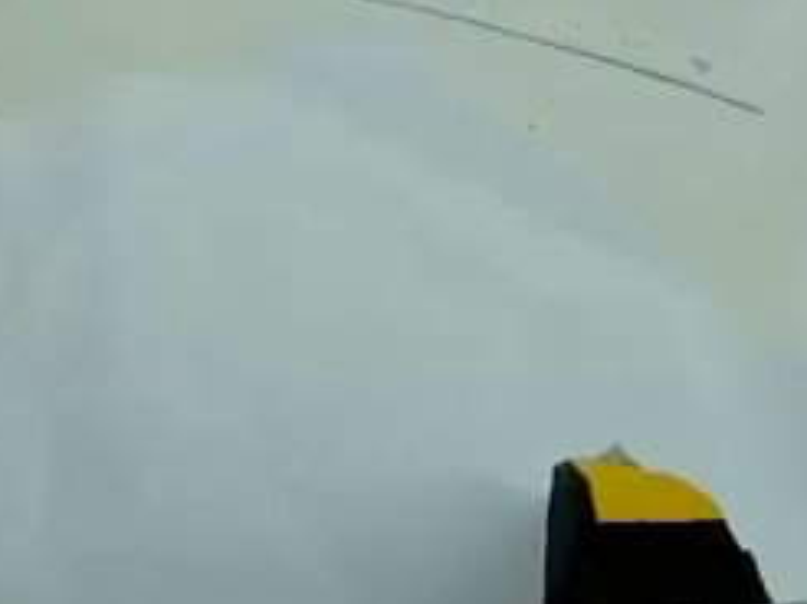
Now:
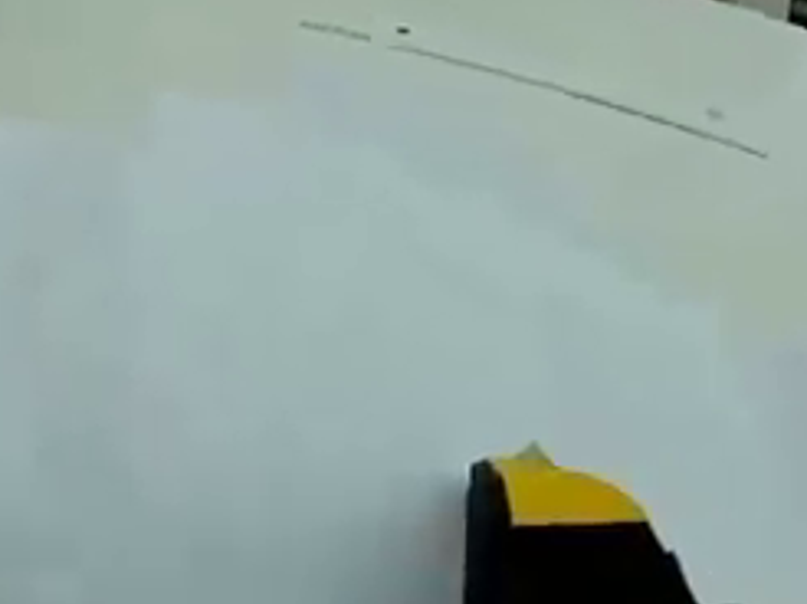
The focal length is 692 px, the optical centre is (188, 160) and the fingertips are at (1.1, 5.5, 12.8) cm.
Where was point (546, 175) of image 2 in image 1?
[536, 144]
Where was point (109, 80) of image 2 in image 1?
[90, 59]
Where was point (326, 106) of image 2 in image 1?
[312, 77]
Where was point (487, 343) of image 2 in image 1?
[481, 326]
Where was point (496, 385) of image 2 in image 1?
[487, 367]
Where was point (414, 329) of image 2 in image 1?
[410, 317]
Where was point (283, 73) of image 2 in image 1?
[266, 41]
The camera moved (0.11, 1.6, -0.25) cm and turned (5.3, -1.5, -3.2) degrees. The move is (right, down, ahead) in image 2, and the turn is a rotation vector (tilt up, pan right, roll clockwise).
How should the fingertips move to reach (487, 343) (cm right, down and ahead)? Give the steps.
Same point in image 1: (481, 326)
Lens distortion: large, but it has little effect on this depth
With the camera's turn undone = (481, 326) rotated by (-5.3, 1.5, 3.2) degrees = (499, 415)
Shift in y = 415 - 343 = 72 px
Pixels from centre = 415 - 160 = 255 px
Depth = (focal length * move down - pixels from centre * move ahead) / shift = (692 * 1.6 - 255 * (-0.25)) / 72 = (1107.2 - (-63.75)) / 72 = 1170.95 / 72 = 16.3 cm
Right of the camera ~ 7.7 cm
Down from the camera ~ 4.7 cm
From the fingertips = (right, down, depth) - fingertips = (7.7, 4.7, 16.3) - (1.1, 5.5, 12.8) = (6.6, -0.8, 3.5) cm
Between the fingers? no
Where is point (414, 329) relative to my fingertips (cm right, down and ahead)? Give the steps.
Same point in image 1: (410, 317)
Lens distortion: large, but it has little effect on this depth
With the camera's turn undone = (410, 317) rotated by (-5.3, 1.5, 3.2) degrees = (425, 401)
Shift in y = 401 - 329 = 72 px
Pixels from centre = 401 - 160 = 241 px
Depth = (focal length * move down - pixels from centre * move ahead) / shift = (692 * 1.6 - 241 * (-0.25)) / 72 = (1107.2 - (-60.25)) / 72 = 1167.45 / 72 = 16.2 cm
Right of the camera ~ 5.6 cm
Down from the camera ~ 4.2 cm
From the fingertips = (right, down, depth) - fingertips = (5.6, 4.2, 16.2) - (1.1, 5.5, 12.8) = (4.5, -1.3, 3.4) cm
Between the fingers? no
